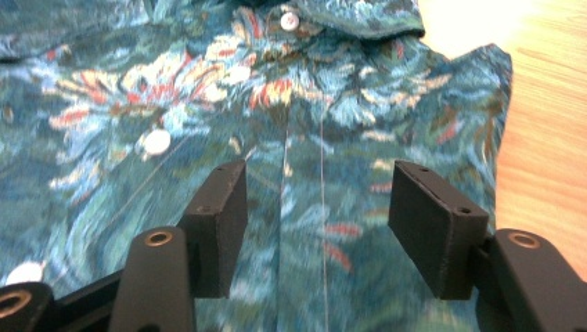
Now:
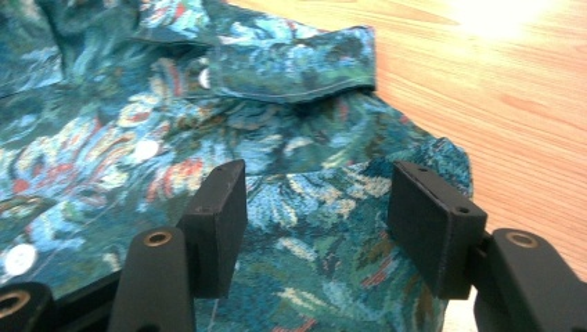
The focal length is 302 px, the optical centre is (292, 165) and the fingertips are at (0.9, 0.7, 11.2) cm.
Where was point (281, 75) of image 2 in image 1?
[353, 19]
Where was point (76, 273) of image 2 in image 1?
[208, 151]
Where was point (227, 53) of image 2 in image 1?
[307, 1]
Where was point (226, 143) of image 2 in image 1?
[308, 70]
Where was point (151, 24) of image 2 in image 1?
out of view
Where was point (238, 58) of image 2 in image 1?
[317, 5]
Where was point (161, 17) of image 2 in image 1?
out of view
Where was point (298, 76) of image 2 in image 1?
[364, 22]
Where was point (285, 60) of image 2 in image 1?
[353, 9]
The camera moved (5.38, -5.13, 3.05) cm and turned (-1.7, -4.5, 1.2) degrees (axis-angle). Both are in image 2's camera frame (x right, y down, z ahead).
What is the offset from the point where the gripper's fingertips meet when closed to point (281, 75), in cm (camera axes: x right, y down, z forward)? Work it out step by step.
Same point in image 1: (353, 19)
Lens distortion: small
Corrected for the turn = (353, 19) rotated by (1.7, 4.5, -1.2) degrees = (376, 3)
Shift in x = 376 - 281 = 95 px
Pixels from centre = 376 - 292 = 84 px
Depth = (focal length * move right - pixels from centre * move ahead) / shift = (302 * 5.38 - 84 * 3.05) / 95 = (1624.76 - 256.2) / 95 = 1368.56 / 95 = 14.4 cm
Right of the camera = (x - centre x) * depth / focal length = (281 - 292) * 14.4 / 302 = -0.5 cm
Down from the camera = (y - centre y) * depth / focal length = (75 - 165) * 14.4 / 302 = -4.3 cm
Offset = (right, down, depth) - fingertips = (-0.5, -4.3, 14.4) - (0.9, 0.7, 11.2) = (-1.4, -5.0, 3.2) cm
If I closed now, would that point be between the fingertips? no
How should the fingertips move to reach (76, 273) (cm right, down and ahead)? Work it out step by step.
Same point in image 1: (208, 151)
Lens distortion: small
Corrected for the turn = (208, 151) rotated by (1.7, 4.5, -1.2) degrees = (233, 144)
Shift in x = 233 - 76 = 157 px
Pixels from centre = 233 - 292 = -59 px
Depth = (focal length * move right - pixels from centre * move ahead) / shift = (302 * 5.38 - (-59) * 3.05) / 157 = (1624.76 - (-179.95)) / 157 = 1804.71 / 157 = 11.5 cm
Right of the camera = (x - centre x) * depth / focal length = (76 - 292) * 11.5 / 302 = -8.2 cm
Down from the camera = (y - centre y) * depth / focal length = (273 - 165) * 11.5 / 302 = 4.1 cm
Offset = (right, down, depth) - fingertips = (-8.2, 4.1, 11.5) - (0.9, 0.7, 11.2) = (-9.1, 3.4, 0.3) cm
If I closed now, would that point be between the fingertips? no
